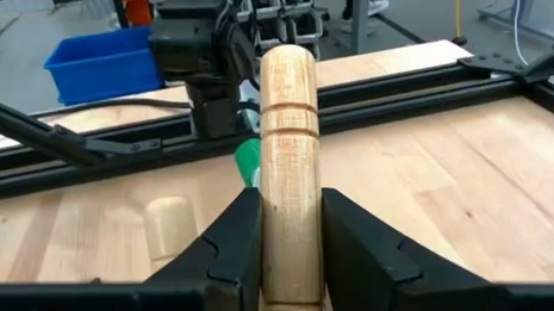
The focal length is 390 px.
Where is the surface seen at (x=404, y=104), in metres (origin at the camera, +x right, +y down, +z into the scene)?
(0.145, -0.059, 0.450)

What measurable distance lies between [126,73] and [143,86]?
0.105 meters

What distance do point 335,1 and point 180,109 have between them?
3.299 meters

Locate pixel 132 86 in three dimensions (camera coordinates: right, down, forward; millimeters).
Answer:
(-740, -354, 1905)

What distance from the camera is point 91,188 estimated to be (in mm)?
391

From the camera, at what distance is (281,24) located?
78.75 inches

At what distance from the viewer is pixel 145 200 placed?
1.229 ft

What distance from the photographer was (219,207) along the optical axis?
0.362 metres

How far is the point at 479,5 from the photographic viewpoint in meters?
3.152

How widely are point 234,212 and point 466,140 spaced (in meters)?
0.389

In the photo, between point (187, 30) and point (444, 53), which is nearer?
point (187, 30)

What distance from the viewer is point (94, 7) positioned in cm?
233.6

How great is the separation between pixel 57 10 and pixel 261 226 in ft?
15.128

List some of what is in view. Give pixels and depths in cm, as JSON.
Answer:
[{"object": "wooden tool handle", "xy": [286, 148], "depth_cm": 10.0}]

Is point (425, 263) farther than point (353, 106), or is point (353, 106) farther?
point (353, 106)

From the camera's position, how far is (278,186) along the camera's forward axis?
9.7cm

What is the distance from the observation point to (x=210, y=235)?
0.076 m

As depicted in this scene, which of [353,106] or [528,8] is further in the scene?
[528,8]
